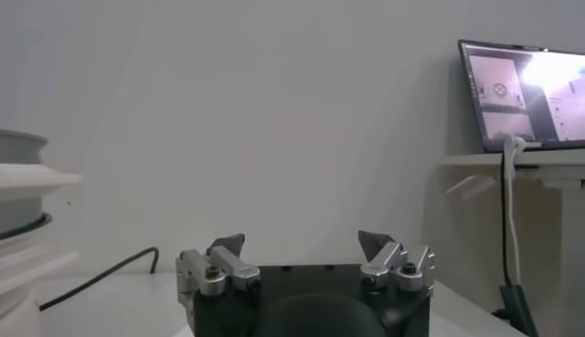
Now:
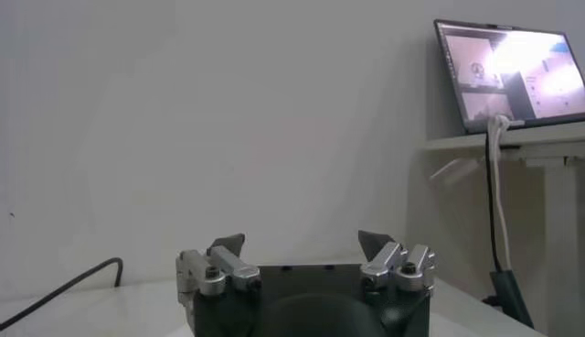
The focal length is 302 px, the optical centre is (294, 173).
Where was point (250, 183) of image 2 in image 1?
[275, 187]
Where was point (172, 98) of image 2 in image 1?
[209, 106]
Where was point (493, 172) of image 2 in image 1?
[507, 191]
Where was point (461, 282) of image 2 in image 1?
[473, 296]
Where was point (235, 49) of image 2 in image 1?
[268, 64]
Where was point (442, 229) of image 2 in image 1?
[457, 242]
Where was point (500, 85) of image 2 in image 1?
[522, 106]
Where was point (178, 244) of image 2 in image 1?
[207, 239]
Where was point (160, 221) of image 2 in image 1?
[192, 217]
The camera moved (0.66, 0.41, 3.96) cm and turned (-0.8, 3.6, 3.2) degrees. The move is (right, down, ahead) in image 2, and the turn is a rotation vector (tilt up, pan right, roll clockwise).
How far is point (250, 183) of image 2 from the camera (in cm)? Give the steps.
Same point in image 1: (275, 187)
Lens distortion: small
With the camera's turn undone = (275, 187) rotated by (0.8, -3.6, -3.2) degrees = (257, 184)
Disparity in x = 257 - 250 = 7 px, too small to triangulate
Depth ~ 54.0 cm
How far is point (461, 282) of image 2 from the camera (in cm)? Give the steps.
Same point in image 1: (473, 296)
Lens distortion: small
With the camera's turn undone = (473, 296) rotated by (0.8, -3.6, -3.2) degrees = (454, 278)
Disparity in x = 454 - 461 = -7 px, too small to triangulate
Depth ~ 65.5 cm
